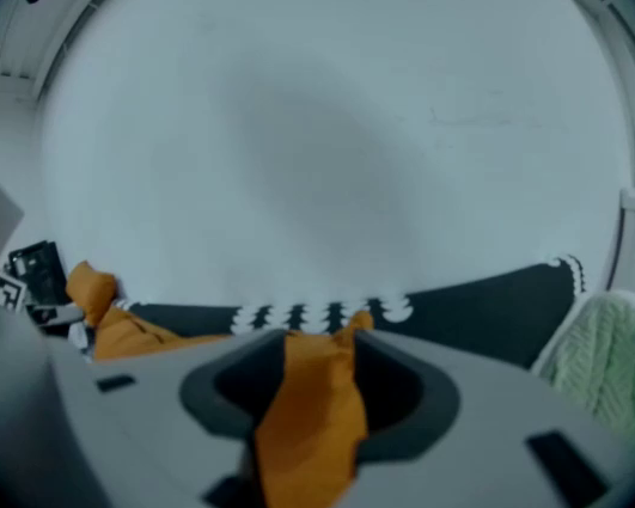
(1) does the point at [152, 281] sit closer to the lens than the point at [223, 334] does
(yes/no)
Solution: no
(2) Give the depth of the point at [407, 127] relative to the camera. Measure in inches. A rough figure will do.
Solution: Roughly 9 inches from the viewpoint.
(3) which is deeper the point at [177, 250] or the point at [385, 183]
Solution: The point at [177, 250], I'd say.
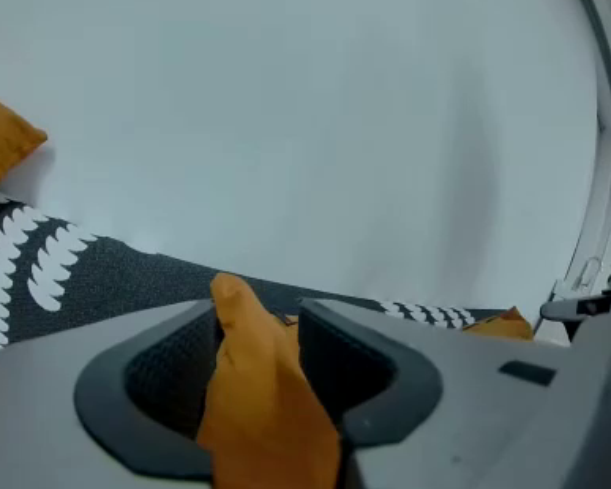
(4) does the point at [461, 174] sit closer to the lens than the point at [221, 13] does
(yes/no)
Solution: no
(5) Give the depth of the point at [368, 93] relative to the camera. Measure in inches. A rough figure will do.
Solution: Roughly 12 inches from the viewpoint.
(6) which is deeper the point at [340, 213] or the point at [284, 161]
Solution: The point at [340, 213], I'd say.
